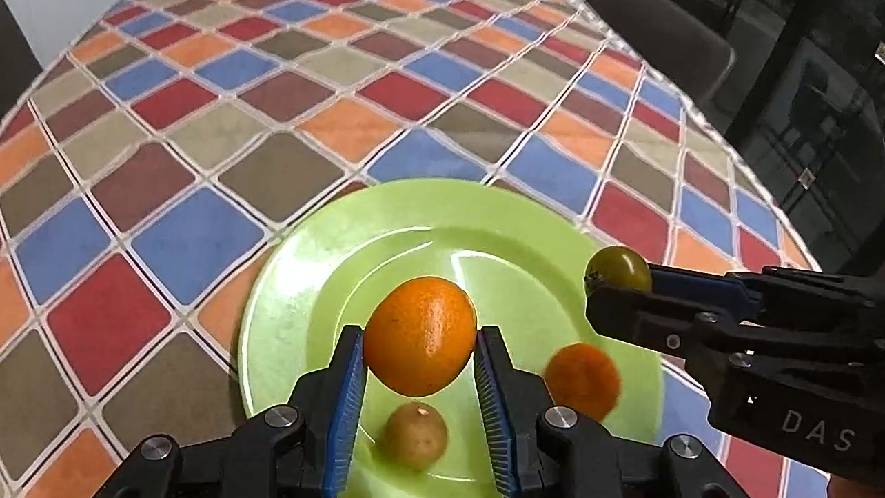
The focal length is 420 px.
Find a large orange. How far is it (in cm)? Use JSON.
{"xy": [418, 335], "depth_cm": 10.5}
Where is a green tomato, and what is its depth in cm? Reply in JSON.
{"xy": [617, 267], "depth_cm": 14.5}
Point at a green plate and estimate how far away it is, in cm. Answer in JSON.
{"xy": [514, 254], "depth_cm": 25.5}
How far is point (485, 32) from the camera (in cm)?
52.3
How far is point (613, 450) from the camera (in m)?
0.066
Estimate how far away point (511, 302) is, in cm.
23.5
